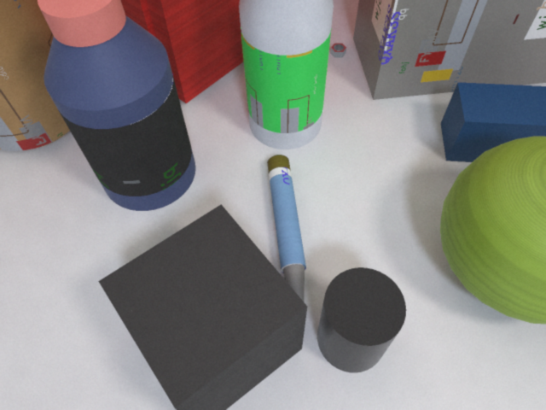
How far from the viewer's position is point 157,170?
236mm

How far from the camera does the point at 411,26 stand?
259 mm

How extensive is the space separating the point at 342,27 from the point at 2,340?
0.296 metres

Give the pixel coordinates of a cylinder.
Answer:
[359,319]

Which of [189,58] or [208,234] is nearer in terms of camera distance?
[208,234]

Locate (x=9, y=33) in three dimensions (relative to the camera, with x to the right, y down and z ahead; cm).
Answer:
(-12.9, -8.4, 22.6)

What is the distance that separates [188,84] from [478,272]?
201mm

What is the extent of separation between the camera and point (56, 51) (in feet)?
0.620

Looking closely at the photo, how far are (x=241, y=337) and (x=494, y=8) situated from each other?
22.4 cm

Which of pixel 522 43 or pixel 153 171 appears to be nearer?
pixel 153 171

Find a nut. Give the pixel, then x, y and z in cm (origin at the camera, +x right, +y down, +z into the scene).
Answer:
[336,49], at (4.6, -11.1, 33.2)

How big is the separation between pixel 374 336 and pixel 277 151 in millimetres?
140

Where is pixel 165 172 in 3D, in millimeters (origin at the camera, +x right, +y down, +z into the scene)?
(-56, -17, 242)

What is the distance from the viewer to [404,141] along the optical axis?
28.5 centimetres

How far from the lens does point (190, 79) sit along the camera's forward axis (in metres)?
0.291

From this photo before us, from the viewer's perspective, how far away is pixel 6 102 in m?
0.249

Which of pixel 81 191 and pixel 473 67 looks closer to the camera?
pixel 81 191

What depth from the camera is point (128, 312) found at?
0.558ft

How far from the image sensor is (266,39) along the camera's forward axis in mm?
218
